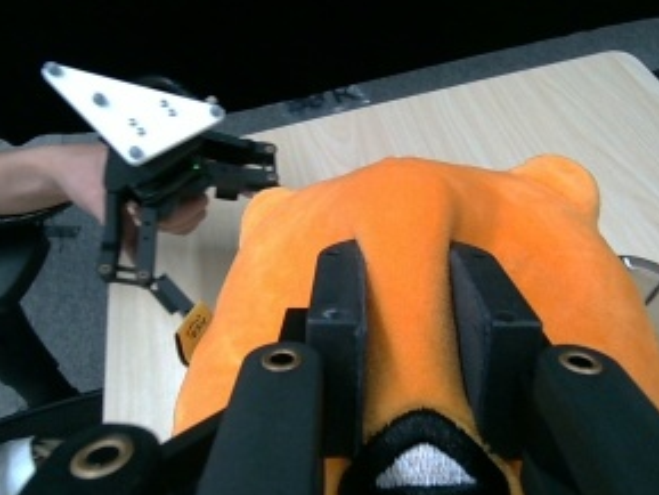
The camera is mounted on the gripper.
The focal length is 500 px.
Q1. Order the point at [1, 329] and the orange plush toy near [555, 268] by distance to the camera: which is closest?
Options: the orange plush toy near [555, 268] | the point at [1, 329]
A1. the orange plush toy near [555, 268]

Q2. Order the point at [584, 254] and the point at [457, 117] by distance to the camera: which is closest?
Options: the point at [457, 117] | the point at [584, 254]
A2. the point at [584, 254]

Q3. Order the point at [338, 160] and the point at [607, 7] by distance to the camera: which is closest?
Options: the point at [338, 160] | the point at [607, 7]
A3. the point at [338, 160]

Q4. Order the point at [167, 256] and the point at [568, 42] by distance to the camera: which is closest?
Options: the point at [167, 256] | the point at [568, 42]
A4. the point at [167, 256]

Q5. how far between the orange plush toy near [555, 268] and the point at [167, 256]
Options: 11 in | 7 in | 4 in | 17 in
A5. 17 in

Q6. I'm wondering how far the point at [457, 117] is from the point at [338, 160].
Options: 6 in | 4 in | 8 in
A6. 6 in

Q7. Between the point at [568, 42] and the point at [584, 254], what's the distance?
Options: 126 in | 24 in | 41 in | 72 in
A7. 72 in

